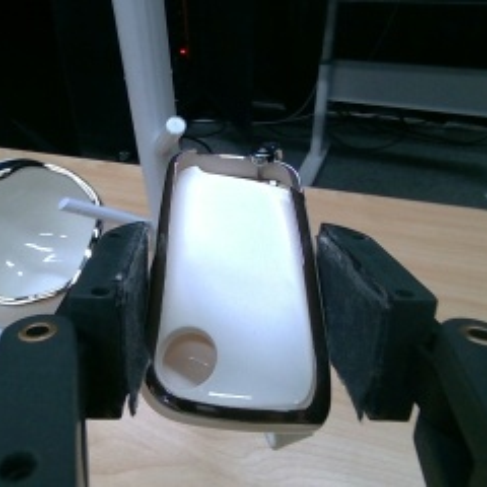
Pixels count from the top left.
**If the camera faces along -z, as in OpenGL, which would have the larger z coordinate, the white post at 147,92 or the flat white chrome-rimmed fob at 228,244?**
the flat white chrome-rimmed fob

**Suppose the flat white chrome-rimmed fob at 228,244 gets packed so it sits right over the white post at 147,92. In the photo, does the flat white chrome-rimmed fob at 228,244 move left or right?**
left

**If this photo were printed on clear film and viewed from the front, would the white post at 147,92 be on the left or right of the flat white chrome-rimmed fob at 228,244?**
left

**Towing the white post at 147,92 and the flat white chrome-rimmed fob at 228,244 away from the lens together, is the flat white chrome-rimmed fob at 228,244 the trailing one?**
yes

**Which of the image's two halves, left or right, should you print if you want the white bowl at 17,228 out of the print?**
right

